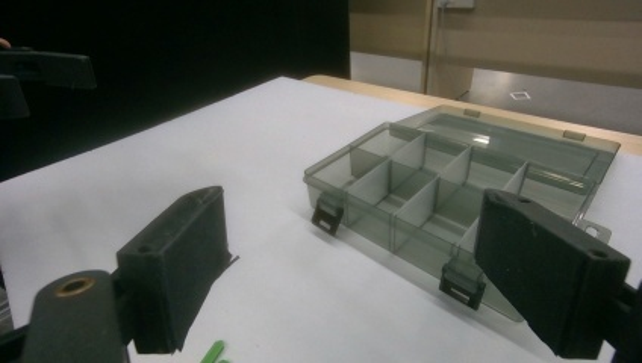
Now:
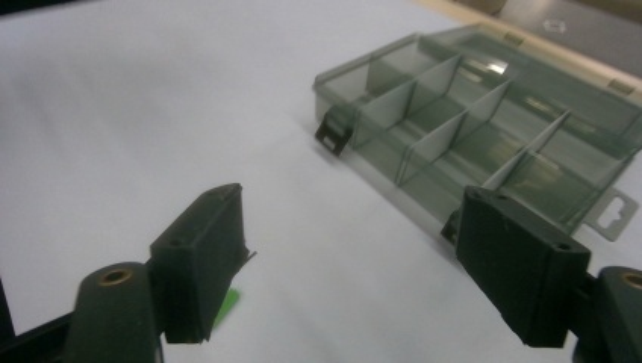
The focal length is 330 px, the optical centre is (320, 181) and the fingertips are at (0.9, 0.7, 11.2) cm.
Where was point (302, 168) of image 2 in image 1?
[303, 251]
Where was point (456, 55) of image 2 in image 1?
[422, 133]
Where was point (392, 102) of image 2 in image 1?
[374, 180]
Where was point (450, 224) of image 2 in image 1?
[445, 278]
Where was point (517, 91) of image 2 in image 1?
[481, 153]
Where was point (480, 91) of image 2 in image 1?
[451, 159]
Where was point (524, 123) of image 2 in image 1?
[495, 179]
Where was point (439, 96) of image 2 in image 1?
[417, 169]
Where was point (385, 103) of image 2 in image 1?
[367, 182]
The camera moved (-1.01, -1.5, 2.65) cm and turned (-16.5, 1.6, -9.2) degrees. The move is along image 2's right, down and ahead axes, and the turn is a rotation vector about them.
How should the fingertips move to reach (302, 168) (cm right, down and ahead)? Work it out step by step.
Match in image 1: (303, 251)
Lens distortion: small
With the camera's turn undone = (303, 251) rotated by (16.5, -1.6, 9.2) degrees = (291, 151)
Disparity in y = 151 − 168 = -17 px
Pixels from centre = 151 − 181 = -30 px
Depth = (focal length × move down − pixels from centre × move ahead) ÷ disparity = (330 × (-1.5) − (-30) × 2.65) ÷ (-17) = (-495 − (-79.5)) ÷ (-17) = -415.5 ÷ (-17) = 24.4 cm
Right of the camera = (x − centre x) × depth ÷ focal length = (302 − 320) × 24.4 ÷ 330 = -1.3 cm
Down from the camera = (y − centre y) × depth ÷ focal length = (168 − 181) × 24.4 ÷ 330 = -1.0 cm
Offset = (right, down, depth) − fingertips = (-1.3, -1.0, 24.4) − (0.9, 0.7, 11.2) = (-2.2, -1.7, 13.2) cm
If I closed now, would that point be between the fingertips? no
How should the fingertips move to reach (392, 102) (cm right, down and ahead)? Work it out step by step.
Match in image 1: (374, 180)
Lens distortion: small
With the camera's turn undone = (374, 180) rotated by (16.5, -1.6, 9.2) degrees = (374, 91)
Disparity in x = 374 − 392 = -18 px
Pixels from centre = 374 − 320 = 54 px
Depth = (focal length × move right − pixels from centre × move ahead) ÷ disparity = (330 × (-1.01) − 54 × 2.65) ÷ (-18) = (-333.3 − 143.1) ÷ (-18) = -476.4 ÷ (-18) = 26.5 cm
Right of the camera = (x − centre x) × depth ÷ focal length = (392 − 320) × 26.5 ÷ 330 = 5.8 cm
Down from the camera = (y − centre y) × depth ÷ focal length = (102 − 181) × 26.5 ÷ 330 = -6.3 cm
Offset = (right, down, depth) − fingertips = (5.8, -6.3, 26.5) − (0.9, 0.7, 11.2) = (4.9, -7.0, 15.3) cm
If I closed now, would that point be between the fingertips? no
